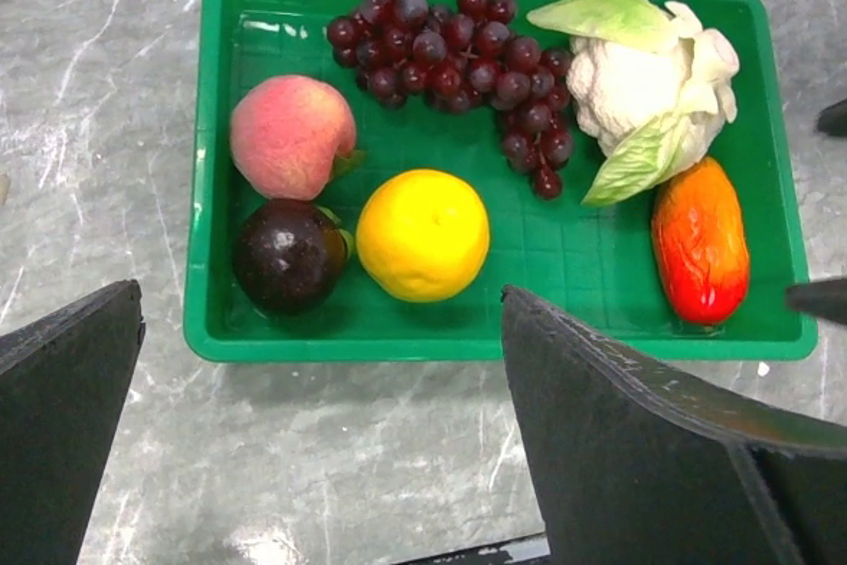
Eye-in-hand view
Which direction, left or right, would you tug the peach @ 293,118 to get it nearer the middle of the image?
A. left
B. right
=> B
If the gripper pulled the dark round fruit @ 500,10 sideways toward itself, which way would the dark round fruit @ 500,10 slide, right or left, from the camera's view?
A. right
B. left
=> B
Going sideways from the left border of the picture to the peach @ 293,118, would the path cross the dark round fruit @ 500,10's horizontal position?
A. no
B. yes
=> A
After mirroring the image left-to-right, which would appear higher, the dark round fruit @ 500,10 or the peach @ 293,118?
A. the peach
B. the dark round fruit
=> B
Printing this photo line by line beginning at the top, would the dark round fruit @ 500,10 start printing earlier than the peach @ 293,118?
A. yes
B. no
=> A
